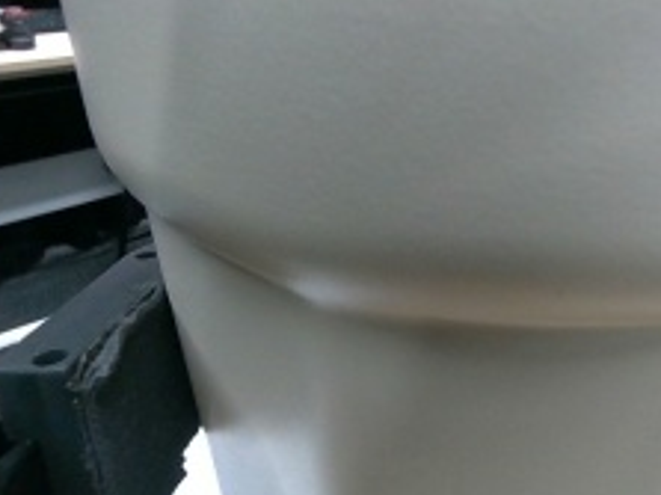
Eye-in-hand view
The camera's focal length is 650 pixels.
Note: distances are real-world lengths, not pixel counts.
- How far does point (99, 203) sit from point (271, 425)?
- 2.15 meters
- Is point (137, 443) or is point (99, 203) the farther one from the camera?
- Point (99, 203)
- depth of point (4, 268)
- 2.10 meters
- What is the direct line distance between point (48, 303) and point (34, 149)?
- 0.43 meters
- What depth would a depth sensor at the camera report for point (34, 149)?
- 1.95 meters
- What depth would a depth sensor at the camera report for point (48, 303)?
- 1.96 meters
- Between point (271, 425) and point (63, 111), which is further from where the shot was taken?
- Point (63, 111)
